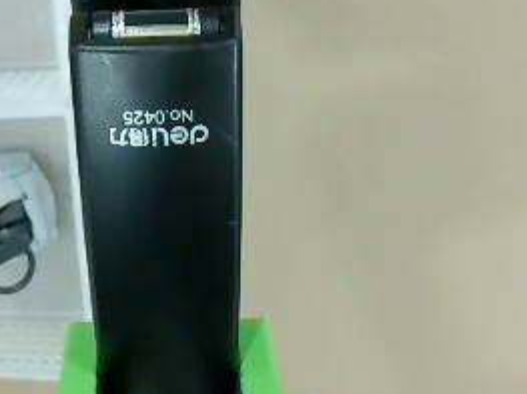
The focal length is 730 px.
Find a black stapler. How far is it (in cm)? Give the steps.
Pixel: (157, 209)
Opposite edges: (84, 236), (239, 235)
Size in pixels = sqrt((239 - 84)**2 + (236 - 235)**2) = 155 px
Real size ~ 2.4 cm
Distance from the camera = focal length * real size / size in pixels = 730 * 2.4 / 155 = 11.3 cm
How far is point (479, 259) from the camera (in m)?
0.551
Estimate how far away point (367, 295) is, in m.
0.570
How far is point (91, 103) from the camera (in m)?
0.105
